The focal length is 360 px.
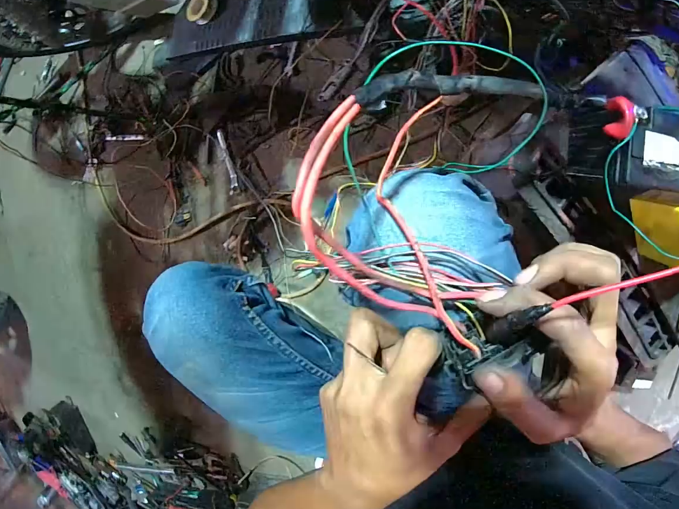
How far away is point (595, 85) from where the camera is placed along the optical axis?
0.886ft

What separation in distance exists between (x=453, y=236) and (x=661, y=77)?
36.4 centimetres

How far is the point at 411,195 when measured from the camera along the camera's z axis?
0.216 meters

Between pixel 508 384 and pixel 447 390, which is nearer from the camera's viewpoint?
pixel 508 384

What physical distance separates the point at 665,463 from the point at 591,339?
27.7cm

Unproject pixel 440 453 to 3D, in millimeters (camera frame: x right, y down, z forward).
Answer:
(57, 130, 200)

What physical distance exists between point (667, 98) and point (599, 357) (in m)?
0.352

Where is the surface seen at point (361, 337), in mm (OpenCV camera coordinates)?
(12, 49, 212)

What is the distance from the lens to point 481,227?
0.691ft

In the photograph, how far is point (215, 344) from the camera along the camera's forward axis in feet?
0.938

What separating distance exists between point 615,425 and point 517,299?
21.0cm

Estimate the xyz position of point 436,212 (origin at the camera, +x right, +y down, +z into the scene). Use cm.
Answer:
(5.7, -2.5, 20.8)

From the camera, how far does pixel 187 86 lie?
23.52 inches

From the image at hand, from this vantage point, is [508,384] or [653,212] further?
[653,212]

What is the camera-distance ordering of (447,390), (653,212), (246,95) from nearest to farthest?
(447,390) → (653,212) → (246,95)

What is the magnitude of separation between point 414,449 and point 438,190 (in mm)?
160

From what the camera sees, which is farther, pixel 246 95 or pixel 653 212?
pixel 246 95

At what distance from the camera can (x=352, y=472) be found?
0.209m

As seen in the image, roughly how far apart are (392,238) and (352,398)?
9.8cm

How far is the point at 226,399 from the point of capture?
30.7 centimetres

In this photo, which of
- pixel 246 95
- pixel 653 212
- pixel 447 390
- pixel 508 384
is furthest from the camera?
pixel 246 95

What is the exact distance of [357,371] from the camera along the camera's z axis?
207 millimetres

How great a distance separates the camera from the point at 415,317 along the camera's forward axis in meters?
0.213
